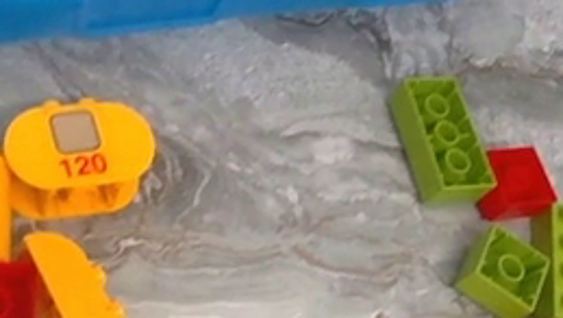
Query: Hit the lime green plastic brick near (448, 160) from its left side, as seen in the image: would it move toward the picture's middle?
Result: no
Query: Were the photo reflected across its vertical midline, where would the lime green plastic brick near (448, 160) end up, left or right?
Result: left
